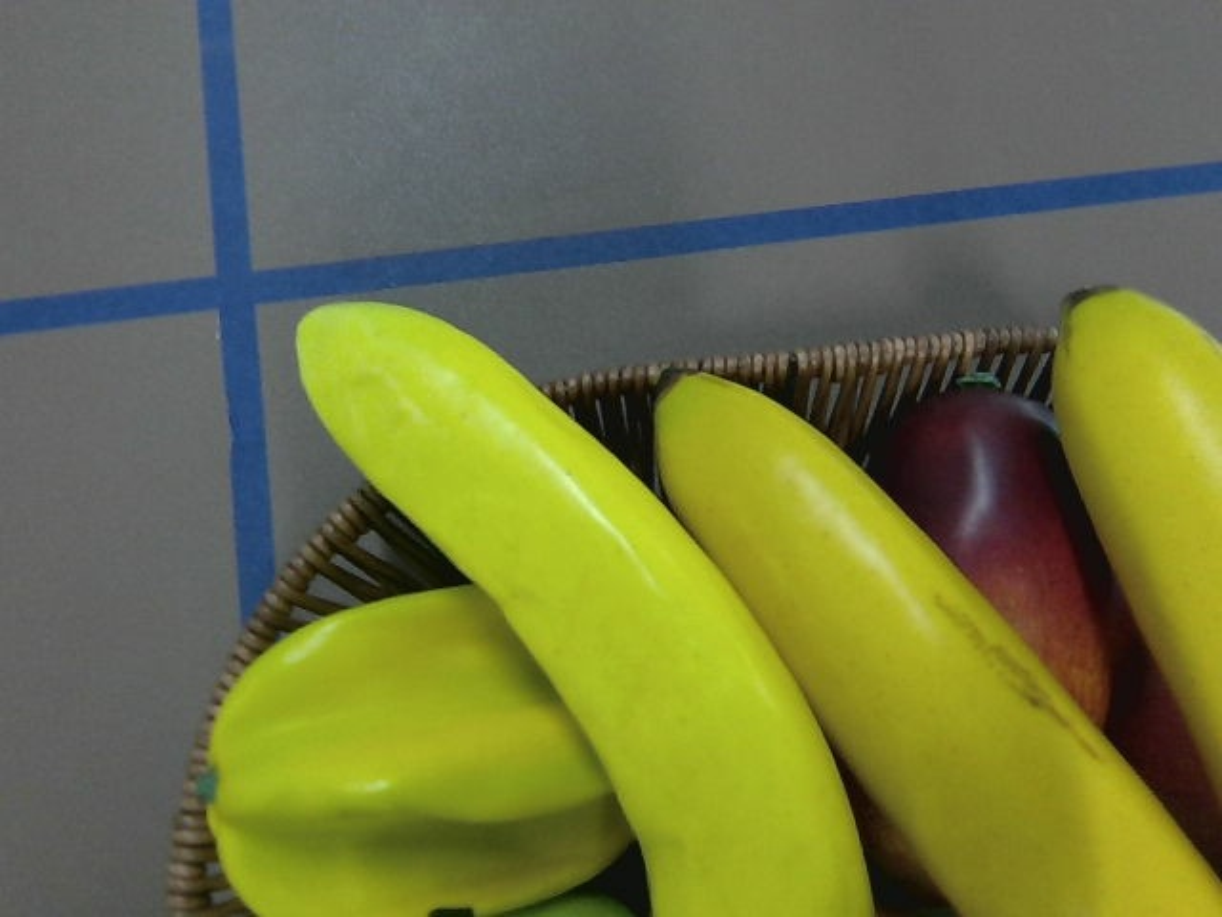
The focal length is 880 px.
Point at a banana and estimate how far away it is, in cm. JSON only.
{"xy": [1028, 820], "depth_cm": 14.2}
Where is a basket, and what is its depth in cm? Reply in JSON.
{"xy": [367, 554], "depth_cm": 21.4}
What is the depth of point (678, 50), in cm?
27.6
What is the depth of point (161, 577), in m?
0.238
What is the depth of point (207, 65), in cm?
26.3
